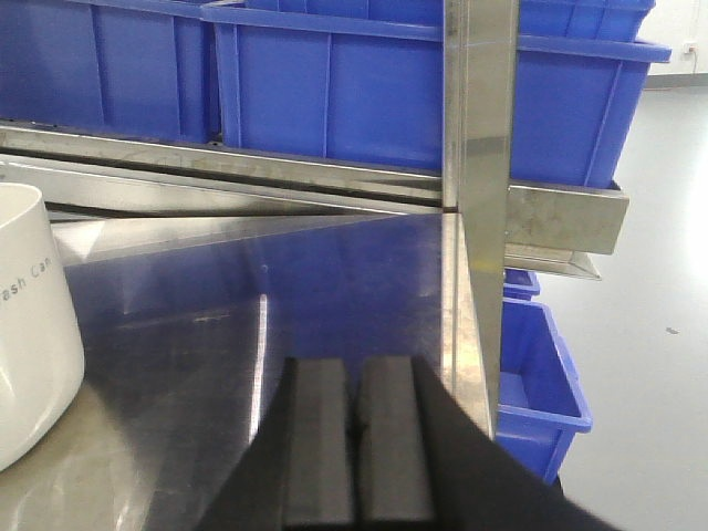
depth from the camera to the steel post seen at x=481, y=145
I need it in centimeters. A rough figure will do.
Looks like 48 cm.
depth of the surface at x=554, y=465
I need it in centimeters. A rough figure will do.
Looks like 105 cm.
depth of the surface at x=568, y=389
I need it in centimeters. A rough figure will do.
Looks like 112 cm.
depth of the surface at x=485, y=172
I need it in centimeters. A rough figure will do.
Looks like 49 cm.
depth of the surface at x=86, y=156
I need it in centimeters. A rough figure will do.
Looks like 62 cm.
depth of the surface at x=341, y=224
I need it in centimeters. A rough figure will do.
Looks like 54 cm.
